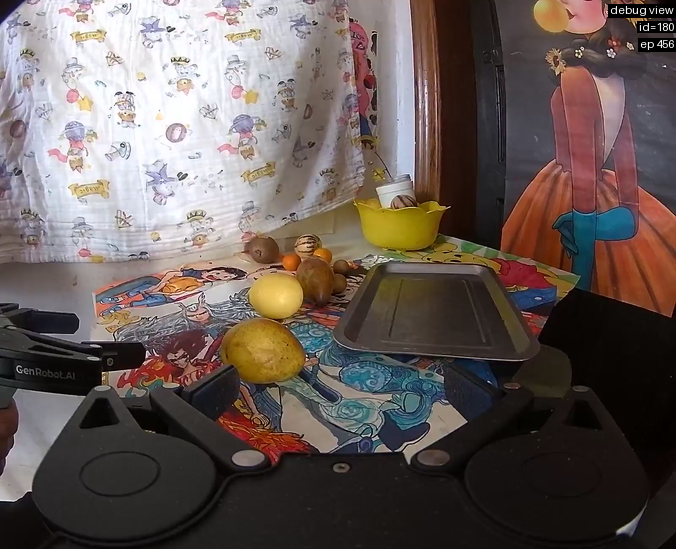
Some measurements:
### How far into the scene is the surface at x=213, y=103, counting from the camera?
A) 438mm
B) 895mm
A) 438mm

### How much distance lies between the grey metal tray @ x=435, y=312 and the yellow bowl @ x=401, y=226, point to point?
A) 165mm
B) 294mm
B) 294mm

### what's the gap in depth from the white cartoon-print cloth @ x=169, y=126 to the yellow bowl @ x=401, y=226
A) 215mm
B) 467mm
A) 215mm

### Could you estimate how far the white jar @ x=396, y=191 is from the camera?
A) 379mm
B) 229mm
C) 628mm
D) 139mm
C) 628mm

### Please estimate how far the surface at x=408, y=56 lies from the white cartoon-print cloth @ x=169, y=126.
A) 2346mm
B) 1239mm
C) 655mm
C) 655mm

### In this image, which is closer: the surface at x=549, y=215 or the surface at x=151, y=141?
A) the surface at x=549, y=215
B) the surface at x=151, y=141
B) the surface at x=151, y=141

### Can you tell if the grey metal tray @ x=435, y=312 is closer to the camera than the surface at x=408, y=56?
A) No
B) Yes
B) Yes

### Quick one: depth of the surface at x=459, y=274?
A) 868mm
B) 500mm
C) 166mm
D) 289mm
B) 500mm

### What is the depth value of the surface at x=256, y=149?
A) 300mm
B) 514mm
B) 514mm

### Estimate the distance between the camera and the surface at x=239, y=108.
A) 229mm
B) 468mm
B) 468mm

